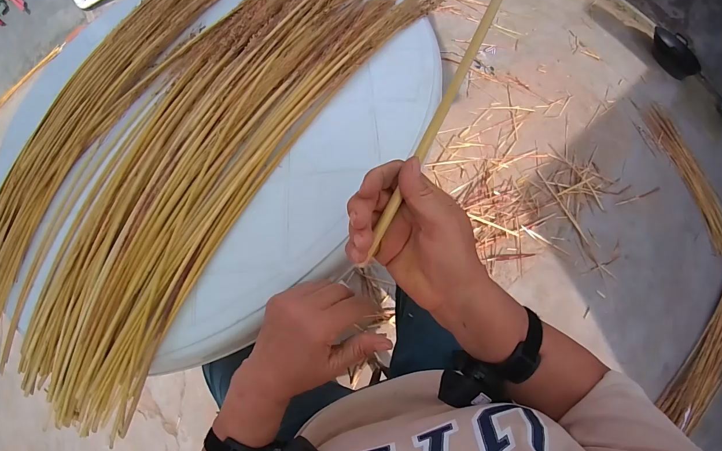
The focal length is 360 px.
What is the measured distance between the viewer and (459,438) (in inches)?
8.61

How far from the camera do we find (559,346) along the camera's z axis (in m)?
0.270

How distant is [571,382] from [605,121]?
1.574 m

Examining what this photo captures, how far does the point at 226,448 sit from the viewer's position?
251 mm

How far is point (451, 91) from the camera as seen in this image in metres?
0.251

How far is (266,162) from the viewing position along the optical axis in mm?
377

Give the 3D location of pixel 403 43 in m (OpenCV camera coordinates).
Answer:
(0.060, -0.259, 0.454)

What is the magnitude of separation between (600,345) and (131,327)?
127.2 centimetres

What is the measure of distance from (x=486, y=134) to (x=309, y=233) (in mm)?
1121

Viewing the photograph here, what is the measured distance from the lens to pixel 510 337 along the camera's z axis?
25.6 centimetres

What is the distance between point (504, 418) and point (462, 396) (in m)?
0.051

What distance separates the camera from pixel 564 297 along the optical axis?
1.031m

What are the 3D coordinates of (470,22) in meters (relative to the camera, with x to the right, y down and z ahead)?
(0.554, -1.046, 1.543)

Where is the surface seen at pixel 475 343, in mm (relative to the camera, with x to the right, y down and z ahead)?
(95, 95, 269)

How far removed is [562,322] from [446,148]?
2.353ft

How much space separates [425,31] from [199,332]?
495mm

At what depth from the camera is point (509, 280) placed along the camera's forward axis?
1052mm

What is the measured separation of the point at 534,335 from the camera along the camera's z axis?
10.51 inches
